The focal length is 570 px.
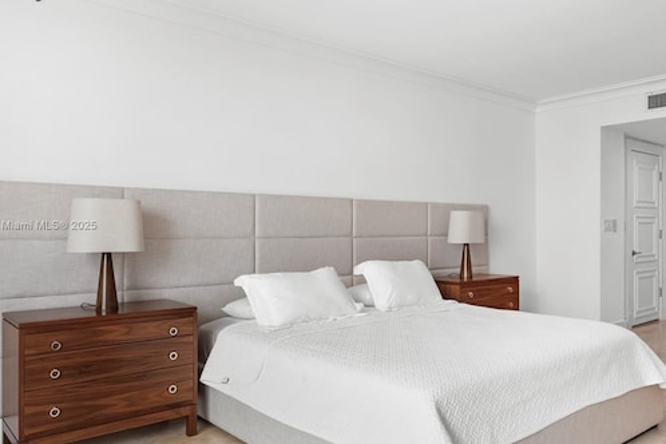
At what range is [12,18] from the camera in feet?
10.0

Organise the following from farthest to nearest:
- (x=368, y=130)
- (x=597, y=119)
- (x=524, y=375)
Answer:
(x=597, y=119), (x=368, y=130), (x=524, y=375)

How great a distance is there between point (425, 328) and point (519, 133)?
3571 mm

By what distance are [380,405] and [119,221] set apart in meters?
1.66

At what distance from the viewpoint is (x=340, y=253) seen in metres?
4.25

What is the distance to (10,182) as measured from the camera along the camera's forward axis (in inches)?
117

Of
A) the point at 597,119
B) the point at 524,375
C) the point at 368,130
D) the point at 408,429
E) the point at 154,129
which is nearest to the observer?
the point at 408,429

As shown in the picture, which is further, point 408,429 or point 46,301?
point 46,301

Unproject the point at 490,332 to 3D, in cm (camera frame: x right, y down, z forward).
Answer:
(81, 57, 291)

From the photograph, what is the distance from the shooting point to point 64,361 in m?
2.67

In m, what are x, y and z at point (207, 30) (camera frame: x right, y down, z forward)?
(-0.80, -1.23, 3.70)

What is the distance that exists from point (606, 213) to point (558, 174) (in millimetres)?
626

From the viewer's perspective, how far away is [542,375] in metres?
2.36

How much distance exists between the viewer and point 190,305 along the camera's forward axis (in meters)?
3.18

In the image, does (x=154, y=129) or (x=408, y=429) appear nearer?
(x=408, y=429)

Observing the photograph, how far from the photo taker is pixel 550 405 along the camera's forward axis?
2.35 m

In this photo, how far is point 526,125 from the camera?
19.9 feet

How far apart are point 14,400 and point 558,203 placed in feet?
17.0

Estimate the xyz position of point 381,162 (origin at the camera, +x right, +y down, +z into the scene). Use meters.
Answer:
(0.40, -0.49, 4.70)

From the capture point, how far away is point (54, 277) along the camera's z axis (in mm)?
3089

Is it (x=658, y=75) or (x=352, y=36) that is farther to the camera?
(x=658, y=75)

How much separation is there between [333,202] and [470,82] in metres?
2.03

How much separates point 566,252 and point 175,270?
4190mm
